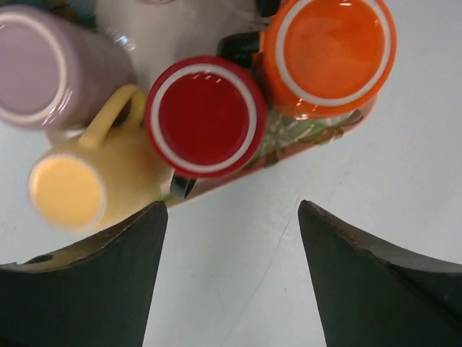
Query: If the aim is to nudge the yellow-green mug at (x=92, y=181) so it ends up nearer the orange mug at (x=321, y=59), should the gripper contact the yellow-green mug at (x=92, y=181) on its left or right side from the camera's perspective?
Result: left
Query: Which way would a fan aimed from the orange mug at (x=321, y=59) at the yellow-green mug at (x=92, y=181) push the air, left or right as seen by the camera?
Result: left
